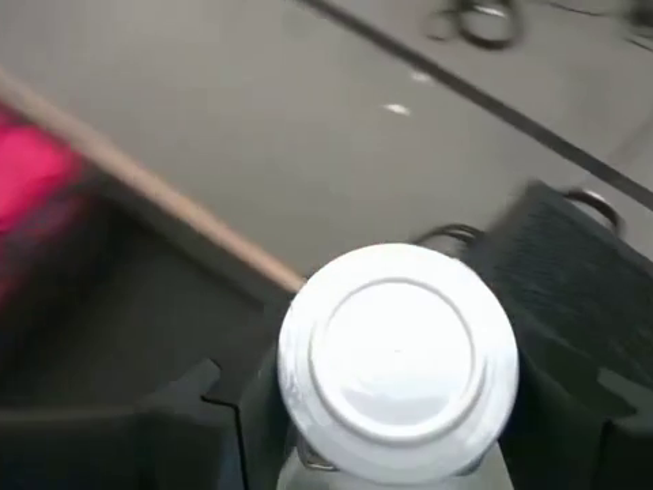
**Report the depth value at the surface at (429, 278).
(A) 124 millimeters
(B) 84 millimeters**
B

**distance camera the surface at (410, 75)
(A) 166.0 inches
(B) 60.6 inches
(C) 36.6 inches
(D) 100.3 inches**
B

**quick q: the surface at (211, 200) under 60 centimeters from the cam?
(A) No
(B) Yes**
A

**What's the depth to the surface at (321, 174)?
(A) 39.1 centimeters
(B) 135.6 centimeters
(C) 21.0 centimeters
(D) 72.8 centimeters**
B

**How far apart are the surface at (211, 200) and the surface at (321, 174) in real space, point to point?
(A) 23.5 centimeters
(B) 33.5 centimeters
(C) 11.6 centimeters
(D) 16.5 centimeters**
B

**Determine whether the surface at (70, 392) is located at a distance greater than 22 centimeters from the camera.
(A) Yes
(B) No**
A

